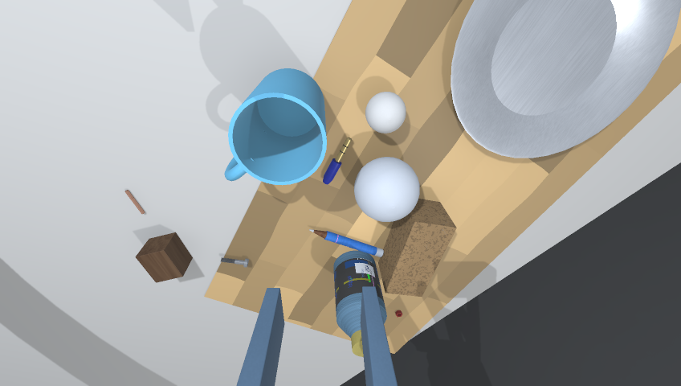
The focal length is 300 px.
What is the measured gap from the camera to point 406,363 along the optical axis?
0.781 m

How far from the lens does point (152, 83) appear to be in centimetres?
29.3

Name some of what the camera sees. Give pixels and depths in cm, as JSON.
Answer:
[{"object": "marker", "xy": [349, 243], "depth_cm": 39.4}, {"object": "bottle", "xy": [349, 293], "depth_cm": 35.5}, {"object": "mug", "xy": [279, 130], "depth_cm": 31.9}, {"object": "plug", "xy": [336, 163], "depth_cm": 33.4}, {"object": "ball", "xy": [386, 189], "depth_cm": 29.3}, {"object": "bolt", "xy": [235, 261], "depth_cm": 40.2}]

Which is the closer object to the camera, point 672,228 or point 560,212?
point 560,212

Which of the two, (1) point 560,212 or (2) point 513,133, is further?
(1) point 560,212

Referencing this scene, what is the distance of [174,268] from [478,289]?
1.420 ft

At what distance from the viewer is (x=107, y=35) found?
10.65 inches

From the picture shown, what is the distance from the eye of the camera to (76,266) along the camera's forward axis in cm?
40.1

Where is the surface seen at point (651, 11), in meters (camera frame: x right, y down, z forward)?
(0.283, -0.165, 0.275)

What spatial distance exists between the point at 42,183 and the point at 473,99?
47.7 cm

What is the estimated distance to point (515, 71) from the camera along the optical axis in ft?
0.993

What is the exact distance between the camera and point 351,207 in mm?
378

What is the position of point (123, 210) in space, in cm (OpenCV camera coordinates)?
(-26.0, 2.1, 36.2)

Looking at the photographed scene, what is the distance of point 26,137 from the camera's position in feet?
1.022

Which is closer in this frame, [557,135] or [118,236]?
[557,135]

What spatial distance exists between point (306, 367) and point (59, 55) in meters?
0.555

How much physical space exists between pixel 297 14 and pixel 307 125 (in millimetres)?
101

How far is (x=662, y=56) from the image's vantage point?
0.958 ft
